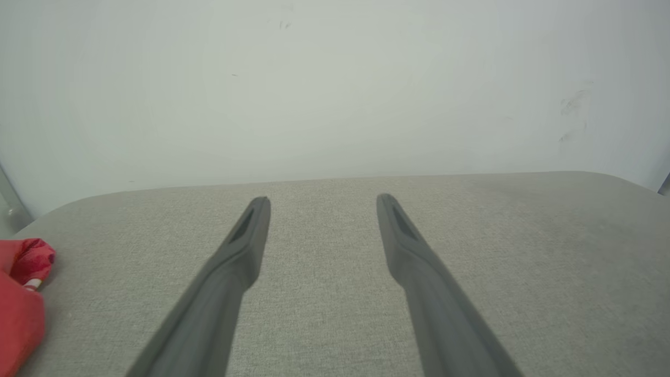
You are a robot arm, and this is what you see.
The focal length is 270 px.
Say how far point (224, 84) is from point (496, 202). Give it in inches. Write numbers in words. twenty-two inches
So how far away from us is point (174, 178) in this picture? Give it in inches. Write numbers in words. twenty-five inches
What depth does the camera see point (224, 84) at? Give it in inches. Write numbers in words. twenty-two inches
What is the depth separation between point (303, 225) and point (496, 202), the farther of the two? Give it in inches. Write numbers in words. two inches
Distance of point (174, 178) relative to point (303, 225)? Give it in inches. Write numbers in words. seventeen inches
